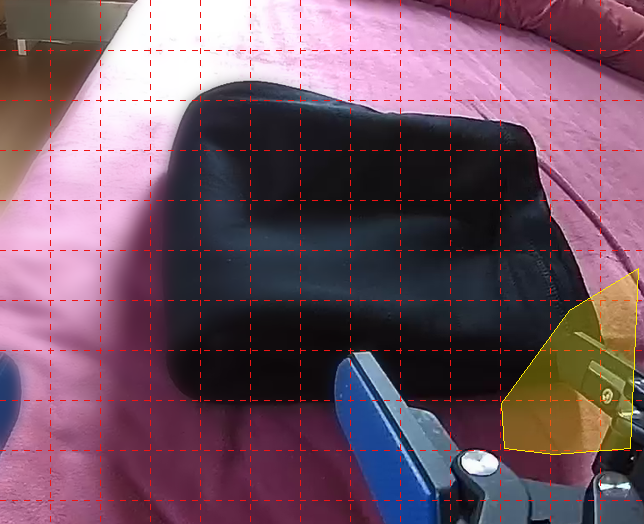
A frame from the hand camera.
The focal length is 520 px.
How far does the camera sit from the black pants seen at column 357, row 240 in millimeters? around 285mm
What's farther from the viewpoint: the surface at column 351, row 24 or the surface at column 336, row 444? the surface at column 351, row 24
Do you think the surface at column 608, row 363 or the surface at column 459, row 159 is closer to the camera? the surface at column 608, row 363
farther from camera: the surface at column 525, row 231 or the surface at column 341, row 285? the surface at column 525, row 231
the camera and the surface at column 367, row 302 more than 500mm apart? no
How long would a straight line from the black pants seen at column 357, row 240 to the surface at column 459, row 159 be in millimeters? around 106mm
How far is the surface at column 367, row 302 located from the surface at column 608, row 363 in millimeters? around 119mm
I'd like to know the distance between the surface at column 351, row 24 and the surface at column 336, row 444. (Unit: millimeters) around 711mm
